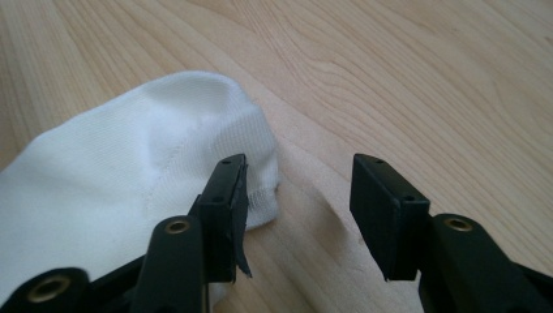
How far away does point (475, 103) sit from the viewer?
150 mm

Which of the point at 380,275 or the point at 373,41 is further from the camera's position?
the point at 373,41

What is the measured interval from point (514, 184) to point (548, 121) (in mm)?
49

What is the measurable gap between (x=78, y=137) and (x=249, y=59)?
88mm

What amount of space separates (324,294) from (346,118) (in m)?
0.080

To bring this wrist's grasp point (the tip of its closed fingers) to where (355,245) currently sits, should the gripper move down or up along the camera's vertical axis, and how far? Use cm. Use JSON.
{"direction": "down", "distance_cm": 2.9}

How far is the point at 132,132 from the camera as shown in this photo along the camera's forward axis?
0.100 m

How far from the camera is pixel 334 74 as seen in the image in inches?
5.92

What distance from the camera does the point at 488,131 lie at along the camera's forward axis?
0.469ft

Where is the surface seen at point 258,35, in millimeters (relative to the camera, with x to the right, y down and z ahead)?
(-10, -67, 158)

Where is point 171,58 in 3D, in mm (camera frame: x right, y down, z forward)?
(-54, -51, 146)

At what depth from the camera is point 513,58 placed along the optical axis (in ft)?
0.550

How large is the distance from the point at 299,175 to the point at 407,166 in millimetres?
51

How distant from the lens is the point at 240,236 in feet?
0.249

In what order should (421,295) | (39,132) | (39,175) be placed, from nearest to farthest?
(421,295), (39,175), (39,132)

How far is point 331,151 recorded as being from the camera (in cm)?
13.0

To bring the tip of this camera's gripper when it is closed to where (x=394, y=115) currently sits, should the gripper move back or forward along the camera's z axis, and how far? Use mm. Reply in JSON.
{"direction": "forward", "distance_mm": 30}

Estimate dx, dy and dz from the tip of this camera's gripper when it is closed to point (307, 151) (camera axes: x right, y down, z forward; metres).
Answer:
(0.005, -0.008, 0.017)

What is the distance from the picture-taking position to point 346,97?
145 millimetres

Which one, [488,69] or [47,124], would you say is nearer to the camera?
[47,124]

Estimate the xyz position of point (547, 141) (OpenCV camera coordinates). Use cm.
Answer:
(13.8, -0.7, 14.3)

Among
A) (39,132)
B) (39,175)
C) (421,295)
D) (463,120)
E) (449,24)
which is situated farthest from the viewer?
(449,24)

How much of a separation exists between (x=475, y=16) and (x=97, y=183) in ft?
0.756

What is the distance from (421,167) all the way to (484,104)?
0.058 m

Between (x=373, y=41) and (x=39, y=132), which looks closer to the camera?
(x=39, y=132)

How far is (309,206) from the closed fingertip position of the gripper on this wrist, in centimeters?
1.6

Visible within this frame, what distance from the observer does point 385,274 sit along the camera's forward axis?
2.87 inches
